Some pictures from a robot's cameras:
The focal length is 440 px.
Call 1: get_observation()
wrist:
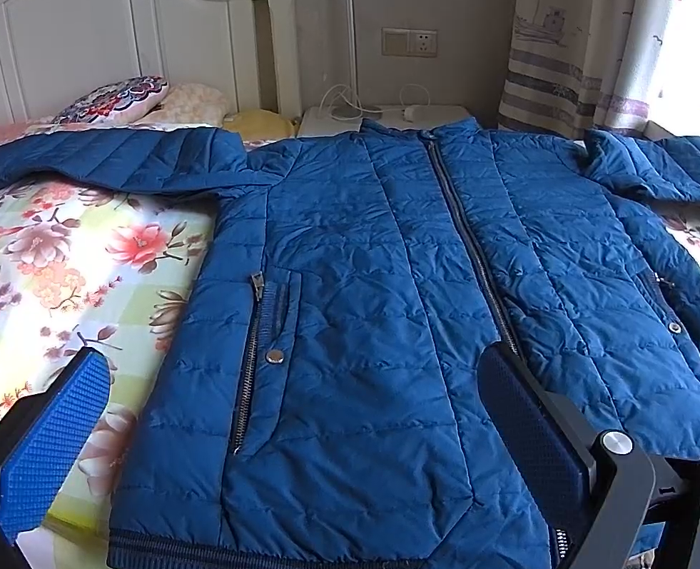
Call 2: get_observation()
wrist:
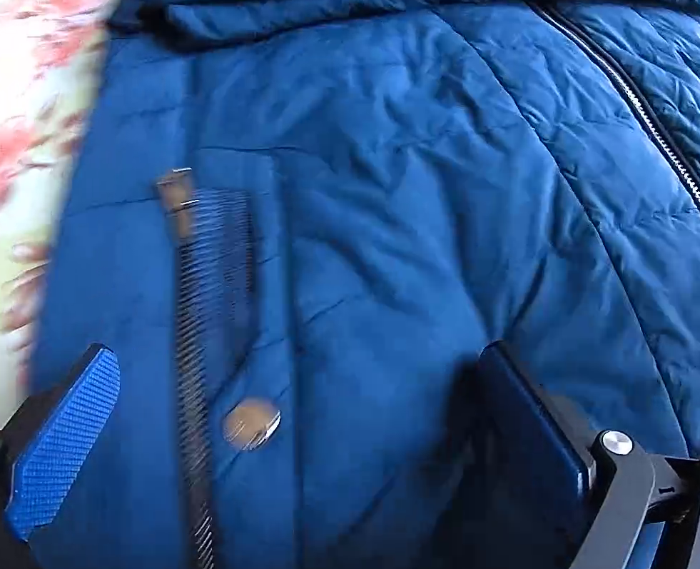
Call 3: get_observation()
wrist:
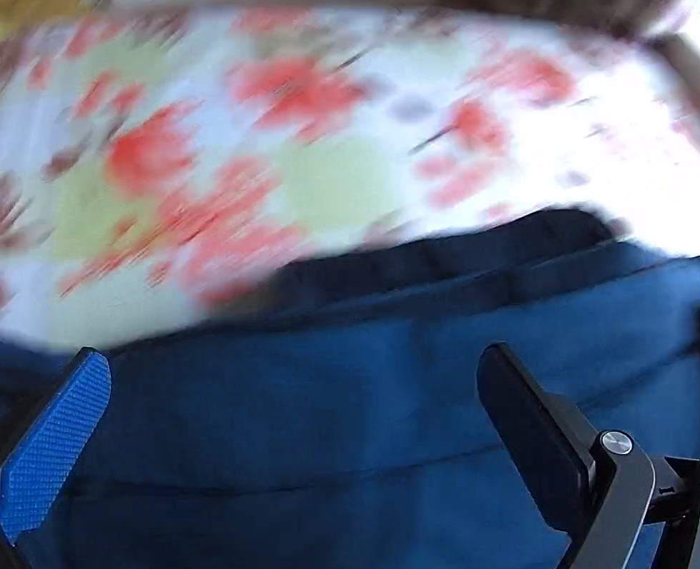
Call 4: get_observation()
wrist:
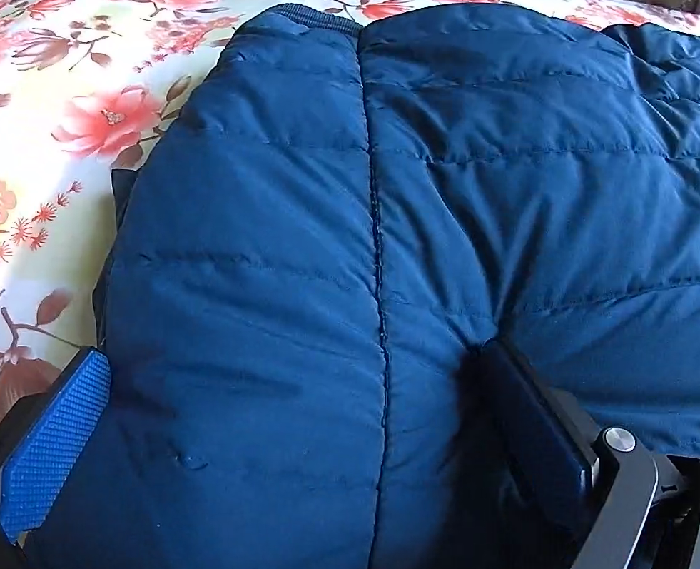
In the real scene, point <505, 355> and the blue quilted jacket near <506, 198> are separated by 5.3 cm, point to point.
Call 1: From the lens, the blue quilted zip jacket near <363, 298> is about 35.4 cm away.
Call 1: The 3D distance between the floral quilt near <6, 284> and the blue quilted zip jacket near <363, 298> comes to 34.0 cm.
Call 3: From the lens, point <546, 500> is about 7.8 cm away.
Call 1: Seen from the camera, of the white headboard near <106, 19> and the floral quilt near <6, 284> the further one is the white headboard.
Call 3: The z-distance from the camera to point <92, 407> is 9.3 cm.
